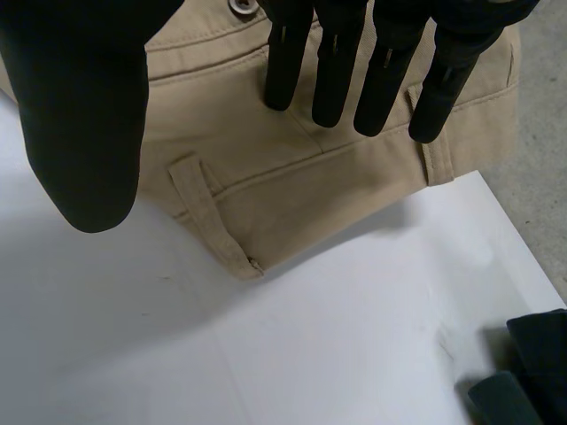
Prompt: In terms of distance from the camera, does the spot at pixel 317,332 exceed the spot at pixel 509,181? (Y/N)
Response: N

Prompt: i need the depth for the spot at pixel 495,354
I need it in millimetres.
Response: 277

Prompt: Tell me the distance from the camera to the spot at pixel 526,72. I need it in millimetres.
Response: 491

